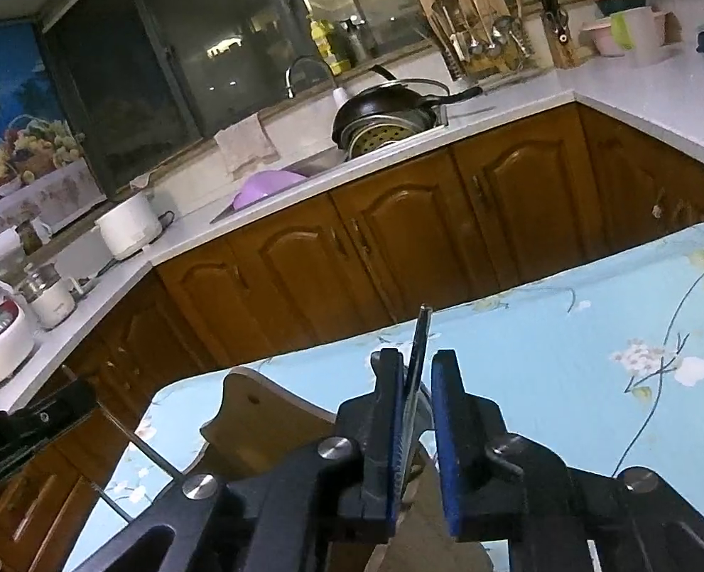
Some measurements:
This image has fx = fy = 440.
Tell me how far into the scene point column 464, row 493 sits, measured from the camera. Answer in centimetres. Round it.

I'd say 7 centimetres.

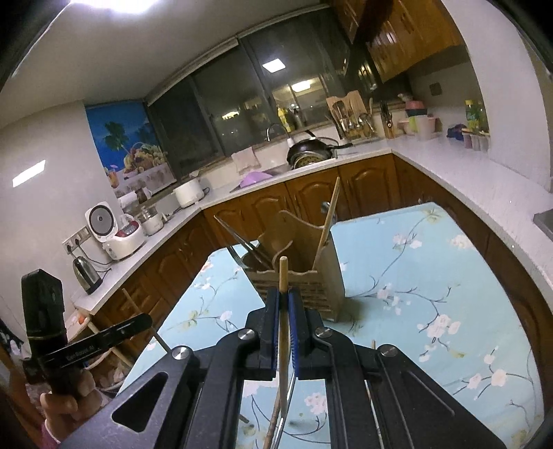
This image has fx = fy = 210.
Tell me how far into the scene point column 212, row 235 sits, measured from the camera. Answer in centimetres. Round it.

I'd say 157 centimetres.

